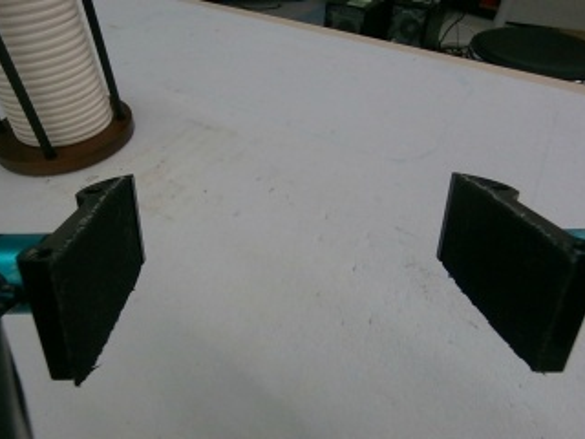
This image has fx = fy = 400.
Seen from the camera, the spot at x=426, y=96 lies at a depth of 0.371 m.
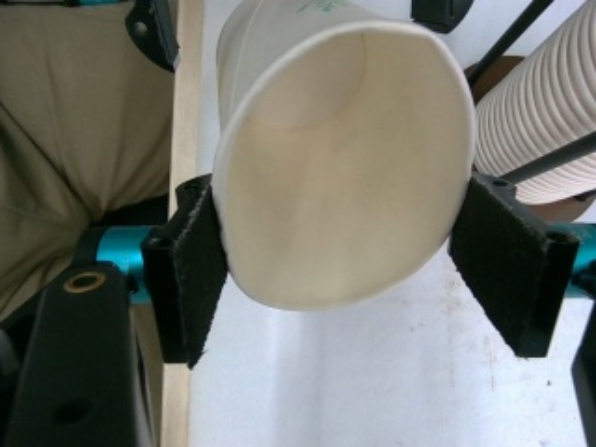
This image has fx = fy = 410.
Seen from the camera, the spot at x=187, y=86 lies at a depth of 0.239 m.
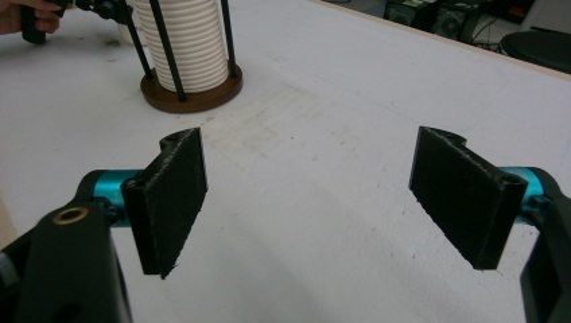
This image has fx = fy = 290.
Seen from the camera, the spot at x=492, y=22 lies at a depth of 1.701 m.
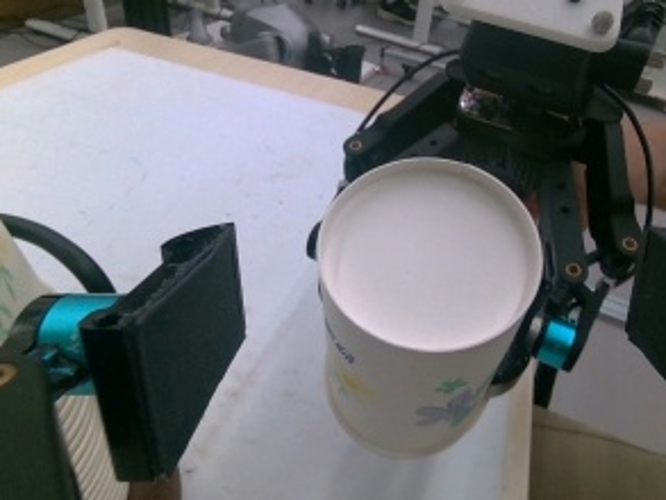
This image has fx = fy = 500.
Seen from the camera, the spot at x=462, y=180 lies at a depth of 0.110 m.
